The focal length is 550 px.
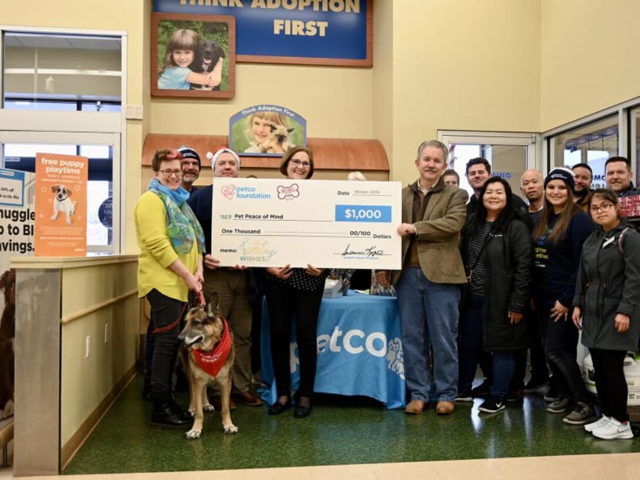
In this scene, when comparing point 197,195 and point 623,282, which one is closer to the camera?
point 623,282

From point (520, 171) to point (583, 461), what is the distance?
4217mm

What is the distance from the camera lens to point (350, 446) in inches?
123

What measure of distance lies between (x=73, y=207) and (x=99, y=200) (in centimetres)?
281

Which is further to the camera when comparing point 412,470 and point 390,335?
point 390,335

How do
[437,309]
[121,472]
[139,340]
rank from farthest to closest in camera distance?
[139,340] → [437,309] → [121,472]

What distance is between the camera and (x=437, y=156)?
3.69m

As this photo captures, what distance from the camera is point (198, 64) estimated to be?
21.1 feet

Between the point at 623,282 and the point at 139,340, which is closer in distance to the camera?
the point at 623,282

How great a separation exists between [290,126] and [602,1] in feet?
10.9

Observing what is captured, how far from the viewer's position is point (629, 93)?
4923 mm

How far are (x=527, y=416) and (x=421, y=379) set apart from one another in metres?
0.75

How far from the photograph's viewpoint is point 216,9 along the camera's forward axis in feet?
21.6

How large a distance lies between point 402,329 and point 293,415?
95 cm

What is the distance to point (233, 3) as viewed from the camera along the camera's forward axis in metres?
6.63

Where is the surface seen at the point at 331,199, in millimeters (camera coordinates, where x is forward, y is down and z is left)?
(3701, -274, -77)

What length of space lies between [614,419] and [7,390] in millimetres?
3495

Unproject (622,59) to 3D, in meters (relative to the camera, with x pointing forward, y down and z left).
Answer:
(5.00, -1.63, -2.73)

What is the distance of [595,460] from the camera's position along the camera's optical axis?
9.67 ft

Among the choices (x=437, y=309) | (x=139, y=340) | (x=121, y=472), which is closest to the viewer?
(x=121, y=472)

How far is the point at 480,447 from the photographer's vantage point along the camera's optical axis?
3132 millimetres

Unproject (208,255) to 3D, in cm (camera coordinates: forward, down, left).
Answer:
(365, 10, 74)

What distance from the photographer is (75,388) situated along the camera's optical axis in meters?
3.08
